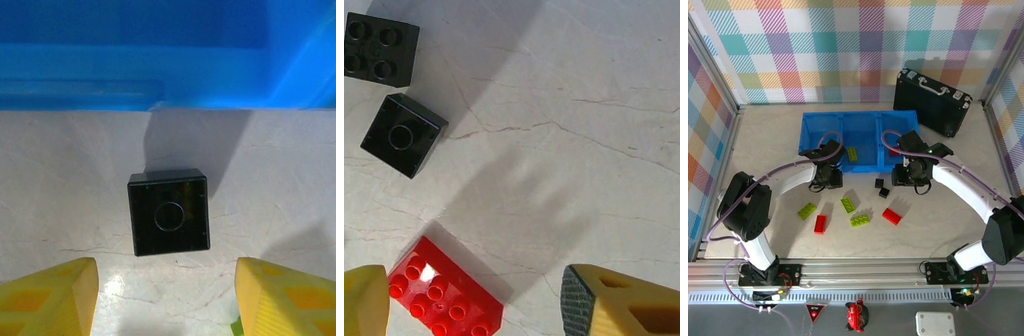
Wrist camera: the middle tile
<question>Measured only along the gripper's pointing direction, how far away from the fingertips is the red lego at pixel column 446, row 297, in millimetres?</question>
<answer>Roughly 84 mm.</answer>
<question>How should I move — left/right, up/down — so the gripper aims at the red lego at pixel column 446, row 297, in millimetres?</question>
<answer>Jog 15 mm left and 98 mm down.</answer>
